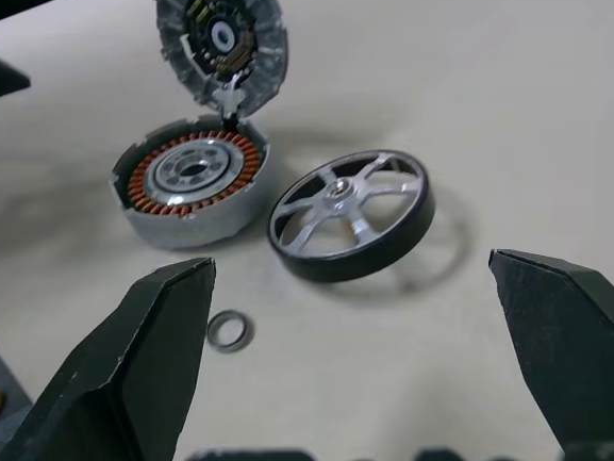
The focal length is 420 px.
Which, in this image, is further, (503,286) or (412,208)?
(412,208)

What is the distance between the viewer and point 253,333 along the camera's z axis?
19.1cm

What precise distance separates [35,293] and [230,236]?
0.345 feet

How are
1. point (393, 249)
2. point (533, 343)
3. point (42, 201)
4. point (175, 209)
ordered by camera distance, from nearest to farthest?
point (533, 343) → point (393, 249) → point (175, 209) → point (42, 201)

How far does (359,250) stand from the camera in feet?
0.575

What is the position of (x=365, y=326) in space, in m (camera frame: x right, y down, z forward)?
(0.026, 0.042, 0.186)

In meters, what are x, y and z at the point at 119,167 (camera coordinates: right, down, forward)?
(-0.109, -0.036, 0.243)

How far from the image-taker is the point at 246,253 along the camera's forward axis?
225 mm

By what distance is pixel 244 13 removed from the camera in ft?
0.734

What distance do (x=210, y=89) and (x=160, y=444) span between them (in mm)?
230

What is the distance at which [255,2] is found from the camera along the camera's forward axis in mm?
216

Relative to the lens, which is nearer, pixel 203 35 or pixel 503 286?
pixel 503 286

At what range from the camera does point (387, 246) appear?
17.6 cm

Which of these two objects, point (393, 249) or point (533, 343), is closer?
point (533, 343)

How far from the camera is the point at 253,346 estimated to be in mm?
186

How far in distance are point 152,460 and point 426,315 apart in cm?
14.2

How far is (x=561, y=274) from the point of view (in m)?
0.078

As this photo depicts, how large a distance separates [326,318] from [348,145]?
4.96 inches

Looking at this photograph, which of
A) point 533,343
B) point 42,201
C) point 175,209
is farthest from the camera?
point 42,201

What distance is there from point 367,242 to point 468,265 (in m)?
0.057

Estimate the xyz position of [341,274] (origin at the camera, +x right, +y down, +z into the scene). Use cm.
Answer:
(1.5, 1.9, 18.0)

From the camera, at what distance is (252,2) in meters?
0.217

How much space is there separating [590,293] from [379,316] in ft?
0.401
